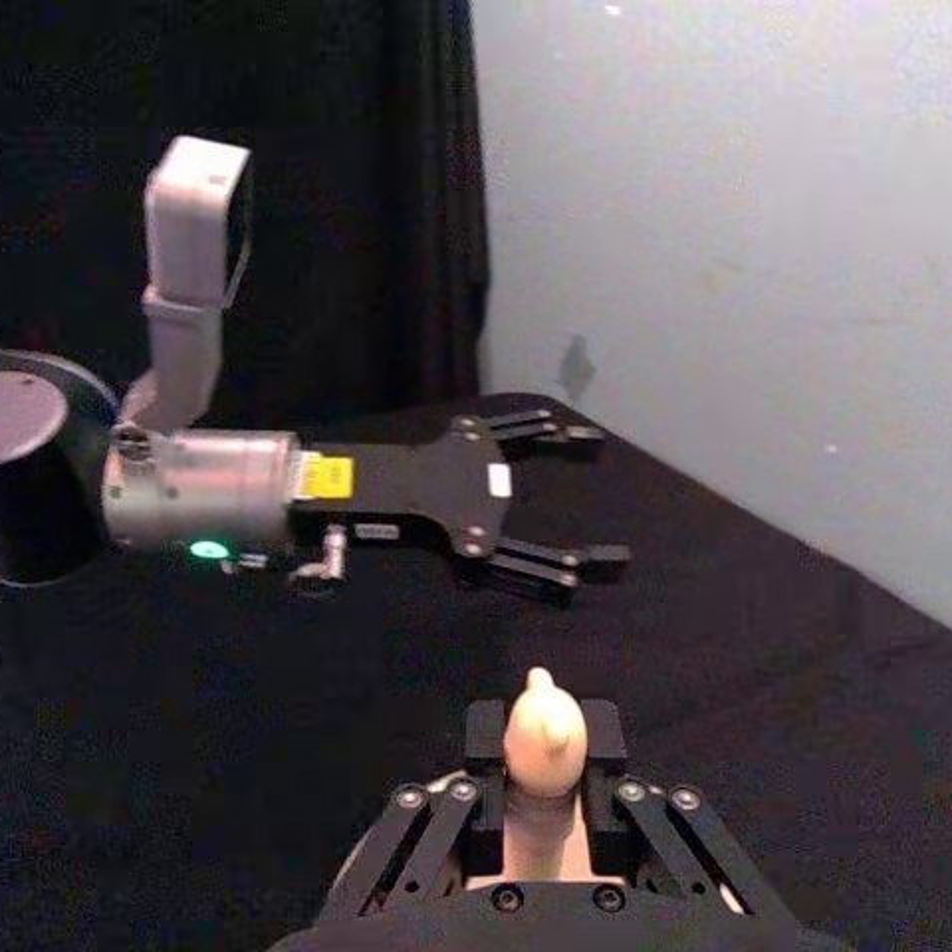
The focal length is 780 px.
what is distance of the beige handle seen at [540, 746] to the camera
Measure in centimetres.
Around 14.0 centimetres.
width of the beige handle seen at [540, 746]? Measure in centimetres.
About 1.5 centimetres.
